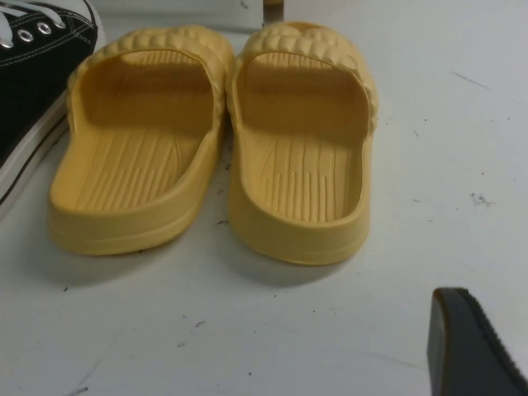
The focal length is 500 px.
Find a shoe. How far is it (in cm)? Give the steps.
Location: (147, 111)
Edges: (70, 127), (219, 153)
Size in the image = √((219 - 70)² + (153 - 127)²) = 151 px
Actual size ≈ 9.3 cm
Depth = focal length · actual size / size in the image = 500 · 9.3 / 151 = 30.8 cm
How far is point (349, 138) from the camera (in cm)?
33.3
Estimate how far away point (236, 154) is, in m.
0.307
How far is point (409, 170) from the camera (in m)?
0.343
